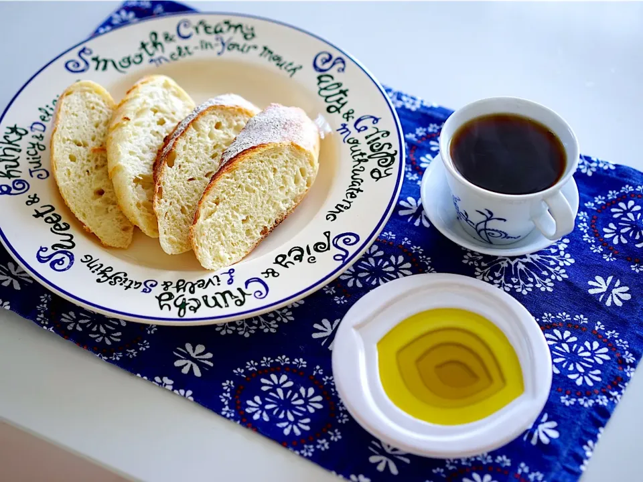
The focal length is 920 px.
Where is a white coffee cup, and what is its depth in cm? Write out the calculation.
Pixel: (502, 207)
Opposite edges: (493, 97), (522, 236)
Apparent span = sqrt((522 - 493)^2 + (236 - 97)^2) = 142 px
Actual span: about 8.2 cm
Distance = focal length * actual span / apparent span = 920 * 8.2 / 142 = 53.1 cm
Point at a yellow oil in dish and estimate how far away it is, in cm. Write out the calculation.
Pixel: (448, 367)
Opposite edges: (378, 356), (522, 377)
Apparent span = sqrt((522 - 378)^2 + (377 - 356)^2) = 146 px
Actual span: about 7.9 cm
Distance = focal length * actual span / apparent span = 920 * 7.9 / 146 = 49.8 cm
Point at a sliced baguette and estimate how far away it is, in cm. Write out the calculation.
Pixel: (87, 162)
Opposite edges: (72, 84), (103, 244)
Apparent span = sqrt((103 - 72)^2 + (244 - 84)^2) = 163 px
Actual span: about 10.5 cm
Distance = focal length * actual span / apparent span = 920 * 10.5 / 163 = 59.3 cm
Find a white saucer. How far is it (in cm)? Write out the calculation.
Pixel: (453, 227)
Opposite edges: (422, 201), (555, 241)
Apparent span = sqrt((555 - 422)^2 + (241 - 201)^2) = 139 px
Actual span: about 8.5 cm
Distance = focal length * actual span / apparent span = 920 * 8.5 / 139 = 56.3 cm
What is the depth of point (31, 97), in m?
0.630
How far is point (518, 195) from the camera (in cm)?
51.5
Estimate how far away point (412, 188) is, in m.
0.608
